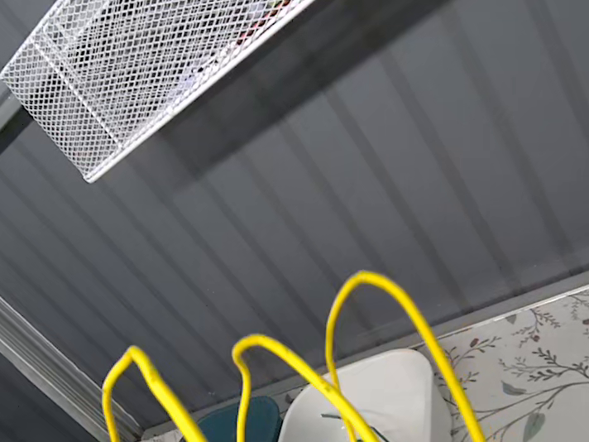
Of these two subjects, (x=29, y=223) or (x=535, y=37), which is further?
(x=29, y=223)

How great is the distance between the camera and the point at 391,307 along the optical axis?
26.10 inches

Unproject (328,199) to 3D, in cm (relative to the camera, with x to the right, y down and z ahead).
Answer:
(3.2, -1.7, 60.4)

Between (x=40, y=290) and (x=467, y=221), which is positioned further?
(x=40, y=290)

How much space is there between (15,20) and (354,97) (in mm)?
342

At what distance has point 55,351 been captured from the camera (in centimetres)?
84.1

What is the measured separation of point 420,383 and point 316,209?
0.20m

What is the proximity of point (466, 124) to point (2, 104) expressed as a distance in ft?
1.54

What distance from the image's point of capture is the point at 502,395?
1.637 feet

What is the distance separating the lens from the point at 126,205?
663 millimetres

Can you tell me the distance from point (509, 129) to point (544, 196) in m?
0.07

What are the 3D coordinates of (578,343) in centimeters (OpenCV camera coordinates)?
(24.4, 10.2, 49.3)

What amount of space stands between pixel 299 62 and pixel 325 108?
4.6 cm

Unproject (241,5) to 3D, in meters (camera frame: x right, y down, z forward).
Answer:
(-0.037, -0.127, 0.386)

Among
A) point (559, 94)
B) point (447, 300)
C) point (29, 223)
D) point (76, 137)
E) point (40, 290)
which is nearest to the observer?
point (76, 137)

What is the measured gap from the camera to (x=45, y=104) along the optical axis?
454 millimetres

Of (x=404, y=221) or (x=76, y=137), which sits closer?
(x=76, y=137)

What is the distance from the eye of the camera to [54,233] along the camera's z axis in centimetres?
71.2

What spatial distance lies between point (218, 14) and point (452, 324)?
40.0 centimetres

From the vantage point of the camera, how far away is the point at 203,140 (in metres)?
0.60

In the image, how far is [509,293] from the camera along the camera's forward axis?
24.31 inches

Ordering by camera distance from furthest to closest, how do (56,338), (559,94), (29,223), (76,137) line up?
(56,338) → (29,223) → (559,94) → (76,137)

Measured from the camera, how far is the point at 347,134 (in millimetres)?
562
